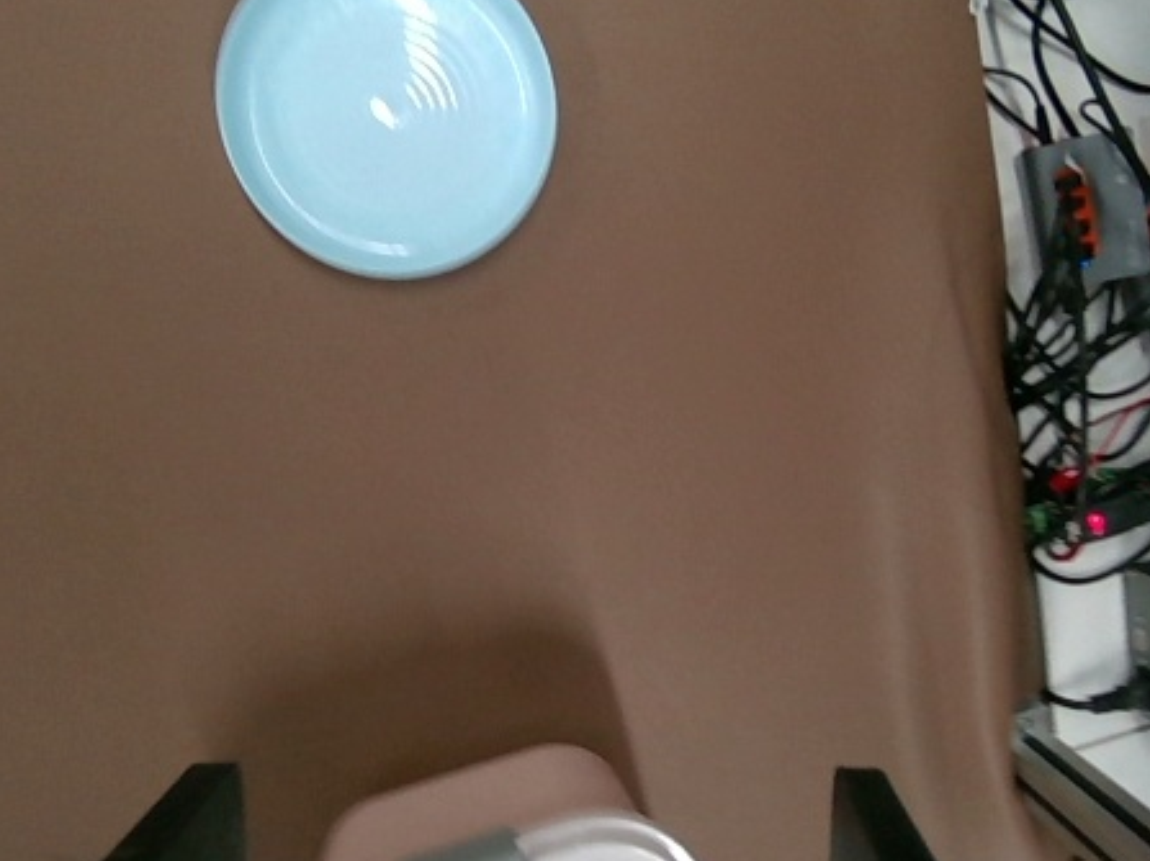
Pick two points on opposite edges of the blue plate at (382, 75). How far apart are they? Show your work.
Physical size ≈ 18.6 cm
Opposite edges: (217, 104), (554, 104)
Apparent size = 554 - 217 = 337 px
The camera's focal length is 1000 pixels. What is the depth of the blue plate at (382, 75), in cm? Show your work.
Distance from the camera = focal length × physical size / apparent size = 1000 × 18.6 / 337 = 55.2 cm
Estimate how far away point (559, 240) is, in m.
0.602
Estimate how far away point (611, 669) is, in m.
0.659
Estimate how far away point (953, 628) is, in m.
0.700
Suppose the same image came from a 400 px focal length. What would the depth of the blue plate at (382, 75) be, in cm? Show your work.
Distance from the camera = focal length × physical size / apparent size = 400 × 18.6 / 337 = 22.1 cm
